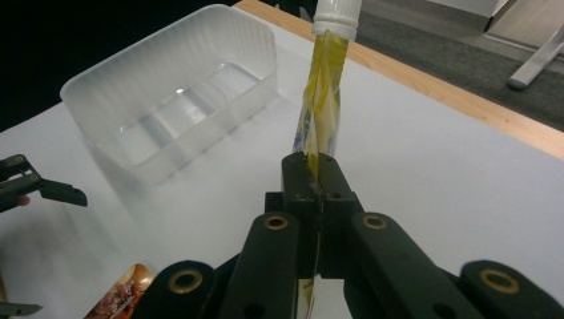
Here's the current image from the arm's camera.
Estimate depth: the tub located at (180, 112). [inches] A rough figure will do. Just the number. 16
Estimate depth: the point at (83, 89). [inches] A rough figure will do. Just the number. 14
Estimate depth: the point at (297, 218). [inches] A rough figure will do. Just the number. 3
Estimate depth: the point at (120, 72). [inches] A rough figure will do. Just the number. 15
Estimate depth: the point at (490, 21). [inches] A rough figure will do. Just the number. 55
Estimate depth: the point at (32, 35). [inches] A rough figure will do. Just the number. 39
